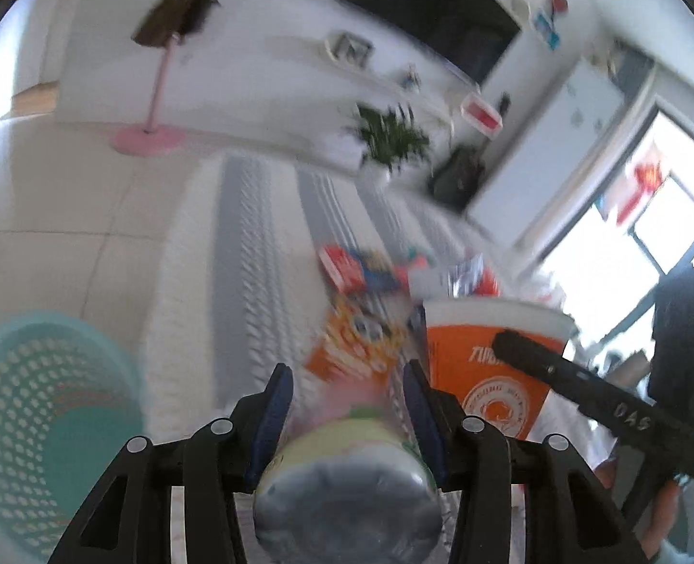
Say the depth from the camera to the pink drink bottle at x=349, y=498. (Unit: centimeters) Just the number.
5.9
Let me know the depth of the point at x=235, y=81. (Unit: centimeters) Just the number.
117.4
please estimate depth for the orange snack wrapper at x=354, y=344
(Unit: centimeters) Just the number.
27.2
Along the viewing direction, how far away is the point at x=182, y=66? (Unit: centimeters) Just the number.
99.5
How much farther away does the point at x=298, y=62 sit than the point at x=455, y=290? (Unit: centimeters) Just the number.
87.3
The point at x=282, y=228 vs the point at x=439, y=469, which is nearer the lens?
point at x=439, y=469
